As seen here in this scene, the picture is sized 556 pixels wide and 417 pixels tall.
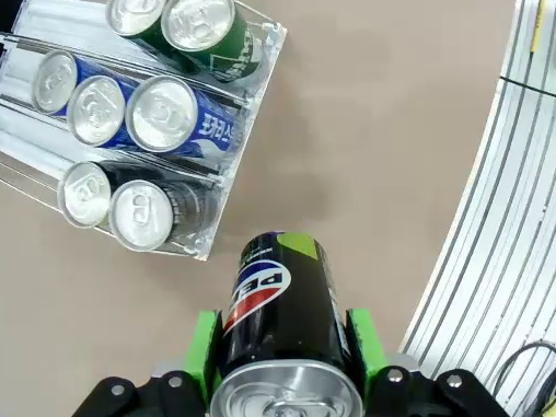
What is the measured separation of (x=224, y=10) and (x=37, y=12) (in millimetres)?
351

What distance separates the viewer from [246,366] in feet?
0.342

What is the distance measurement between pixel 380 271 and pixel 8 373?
1.835 feet

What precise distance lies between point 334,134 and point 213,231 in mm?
152

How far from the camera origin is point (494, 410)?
82 millimetres

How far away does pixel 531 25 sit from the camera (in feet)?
1.487

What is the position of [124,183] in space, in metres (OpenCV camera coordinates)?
(-0.121, -0.020, 0.295)

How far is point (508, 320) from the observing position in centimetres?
49.0

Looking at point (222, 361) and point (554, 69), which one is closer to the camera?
point (222, 361)

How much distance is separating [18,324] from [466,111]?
0.620 metres

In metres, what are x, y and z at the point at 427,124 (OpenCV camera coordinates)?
(0.146, -0.083, 0.361)

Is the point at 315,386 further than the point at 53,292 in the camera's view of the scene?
No

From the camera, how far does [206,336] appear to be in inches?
5.01

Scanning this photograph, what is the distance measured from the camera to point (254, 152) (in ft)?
1.267

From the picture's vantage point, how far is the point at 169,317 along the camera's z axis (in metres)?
0.415

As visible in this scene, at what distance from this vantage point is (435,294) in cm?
50.3

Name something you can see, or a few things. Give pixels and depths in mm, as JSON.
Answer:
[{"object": "black beverage can", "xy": [276, 313], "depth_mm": 126}]

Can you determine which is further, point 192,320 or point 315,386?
point 192,320
